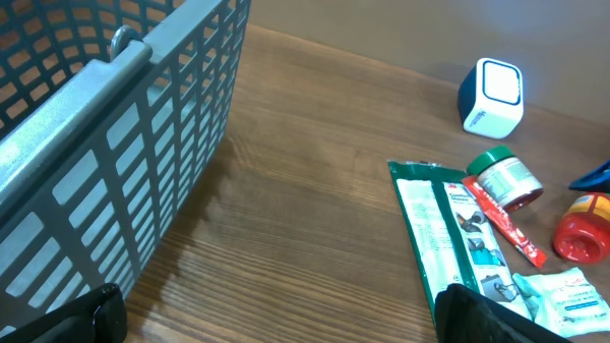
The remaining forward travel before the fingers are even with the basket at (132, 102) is 9.9 centimeters.
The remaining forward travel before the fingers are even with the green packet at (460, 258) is 26.9 centimeters.
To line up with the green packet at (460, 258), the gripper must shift right.
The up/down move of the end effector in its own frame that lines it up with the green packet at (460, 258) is 20.0 centimeters down.
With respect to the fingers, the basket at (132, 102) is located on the left.
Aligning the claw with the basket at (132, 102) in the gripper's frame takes 7.8 centimeters left and 3.6 centimeters up.
